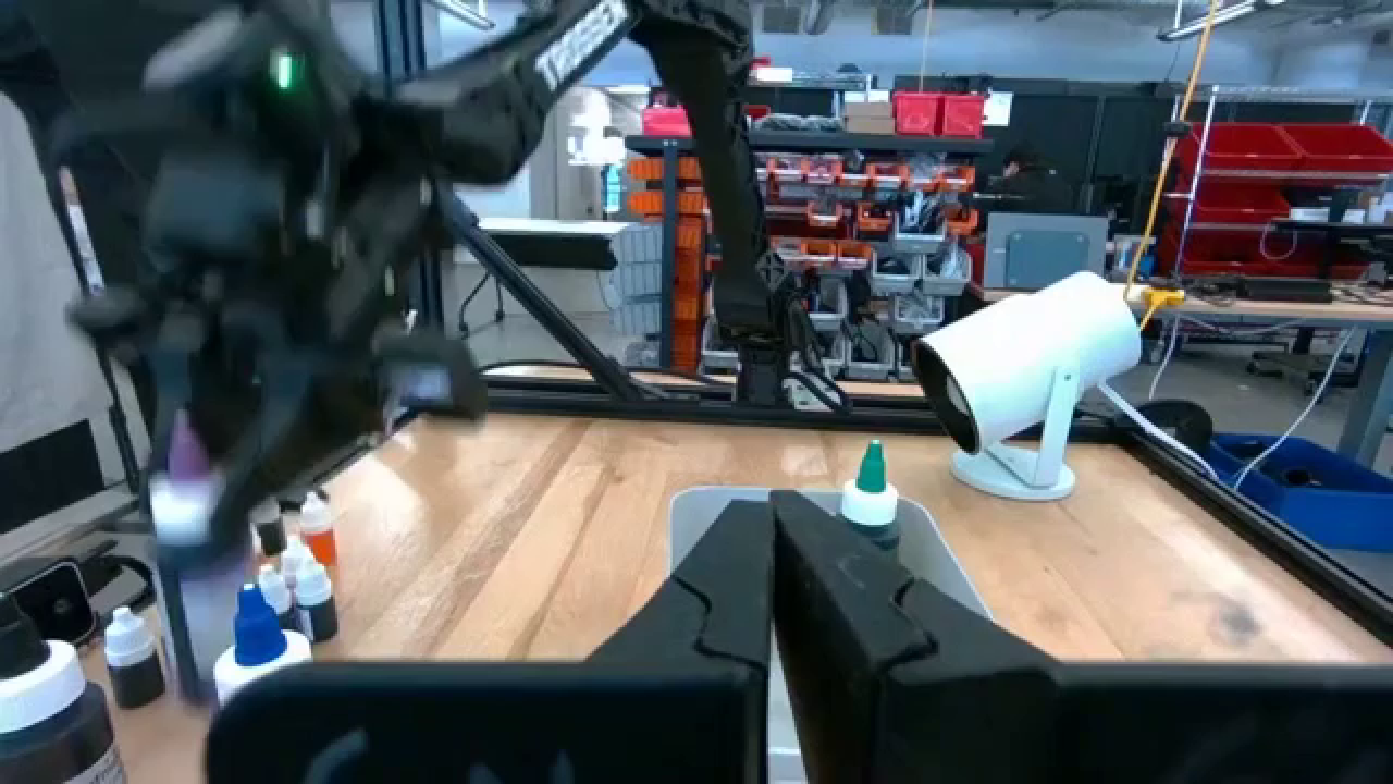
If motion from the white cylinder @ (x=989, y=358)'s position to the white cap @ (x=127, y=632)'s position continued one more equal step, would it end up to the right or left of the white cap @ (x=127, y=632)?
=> Left
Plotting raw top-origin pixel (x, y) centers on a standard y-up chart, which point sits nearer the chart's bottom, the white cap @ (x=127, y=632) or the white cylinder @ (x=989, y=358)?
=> The white cylinder
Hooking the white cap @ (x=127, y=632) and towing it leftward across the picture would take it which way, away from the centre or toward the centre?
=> Away from the centre
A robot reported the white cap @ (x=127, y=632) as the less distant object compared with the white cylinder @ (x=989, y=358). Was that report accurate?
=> Yes
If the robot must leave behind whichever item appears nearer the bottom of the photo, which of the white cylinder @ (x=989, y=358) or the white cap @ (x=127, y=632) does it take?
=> The white cylinder
